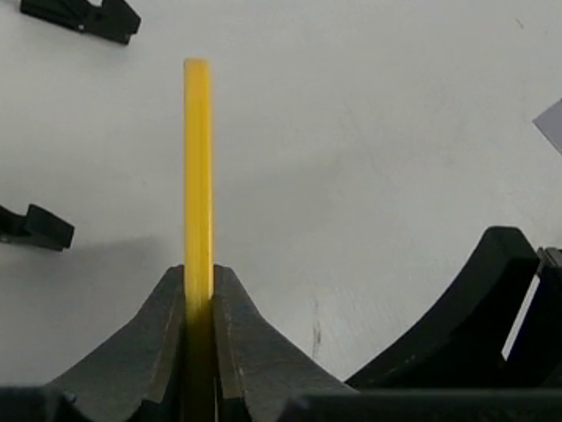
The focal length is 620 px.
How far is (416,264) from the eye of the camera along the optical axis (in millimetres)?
426

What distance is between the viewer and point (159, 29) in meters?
0.408

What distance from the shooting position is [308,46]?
45.5 cm

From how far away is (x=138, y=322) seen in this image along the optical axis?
0.105 metres

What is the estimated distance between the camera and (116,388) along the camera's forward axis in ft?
0.248

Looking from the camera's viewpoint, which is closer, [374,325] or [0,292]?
[0,292]

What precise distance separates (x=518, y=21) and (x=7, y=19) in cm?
42.8

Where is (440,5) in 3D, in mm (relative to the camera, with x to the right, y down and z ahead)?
(131, -171, 529)

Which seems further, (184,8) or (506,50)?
(506,50)

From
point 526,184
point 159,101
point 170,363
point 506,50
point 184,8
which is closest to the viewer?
point 170,363

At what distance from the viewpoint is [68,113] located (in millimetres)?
360

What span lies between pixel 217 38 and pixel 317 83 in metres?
0.079

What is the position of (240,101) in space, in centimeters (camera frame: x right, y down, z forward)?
(-2.8, -7.4, 41.4)

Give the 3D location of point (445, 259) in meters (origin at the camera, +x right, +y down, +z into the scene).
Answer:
(0.111, 0.033, 0.437)

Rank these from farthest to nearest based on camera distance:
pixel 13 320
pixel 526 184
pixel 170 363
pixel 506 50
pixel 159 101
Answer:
1. pixel 506 50
2. pixel 526 184
3. pixel 159 101
4. pixel 13 320
5. pixel 170 363

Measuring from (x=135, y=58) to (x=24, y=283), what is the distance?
0.163m

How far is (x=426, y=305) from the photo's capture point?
0.418 meters

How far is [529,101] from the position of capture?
530 millimetres

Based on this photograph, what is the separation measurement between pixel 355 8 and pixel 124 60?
196 mm

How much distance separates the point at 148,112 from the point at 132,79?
2.5 cm

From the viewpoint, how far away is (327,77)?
17.78 inches

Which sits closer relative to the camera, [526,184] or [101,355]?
[101,355]

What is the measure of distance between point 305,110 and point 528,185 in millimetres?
188
